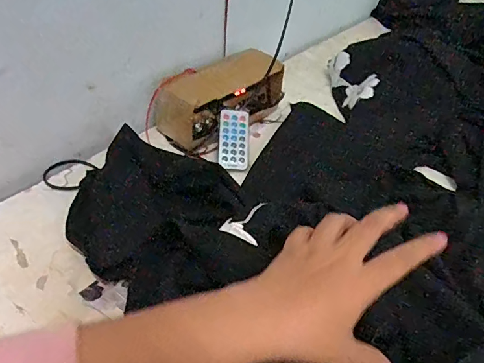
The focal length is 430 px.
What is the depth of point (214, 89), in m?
0.569
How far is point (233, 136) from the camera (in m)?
0.562
